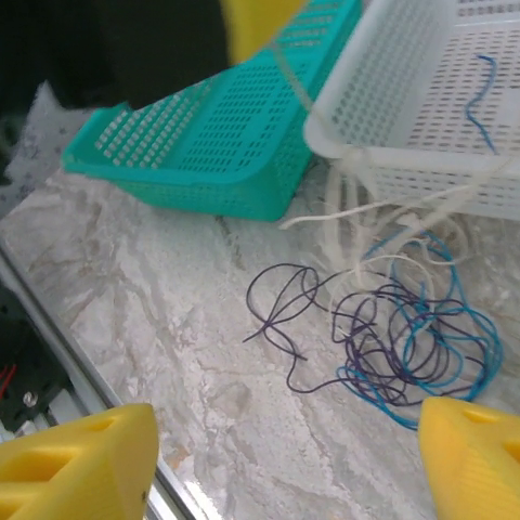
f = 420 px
**Sideways adjustment for the white basket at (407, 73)?**
right: 13.2 cm

**If the gripper moves 30 cm in the direction it points, is it still short of the white basket, or not? Yes or no?**
yes

